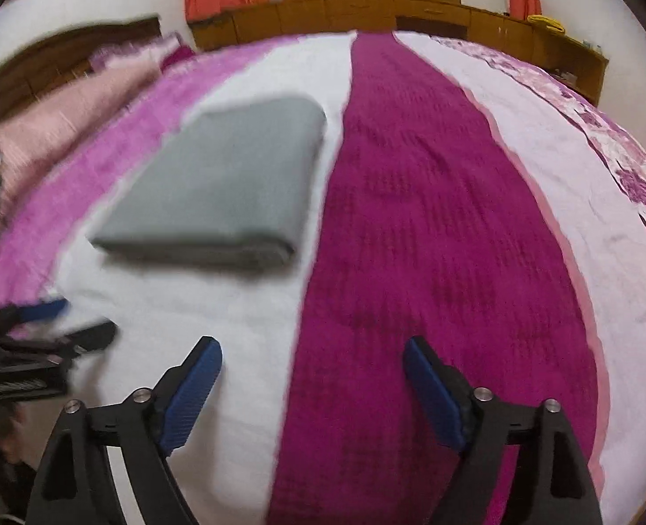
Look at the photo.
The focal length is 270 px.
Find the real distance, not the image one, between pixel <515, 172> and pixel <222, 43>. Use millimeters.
Roughly 2525 mm.
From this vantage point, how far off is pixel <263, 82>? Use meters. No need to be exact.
Roughly 0.42 m.
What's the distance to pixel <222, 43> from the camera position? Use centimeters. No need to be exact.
Roughly 164 cm.
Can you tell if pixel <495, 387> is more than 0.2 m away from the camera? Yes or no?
No.
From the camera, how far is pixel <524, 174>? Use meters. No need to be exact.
Roughly 0.19 m.
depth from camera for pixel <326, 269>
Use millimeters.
Roughly 149 mm.
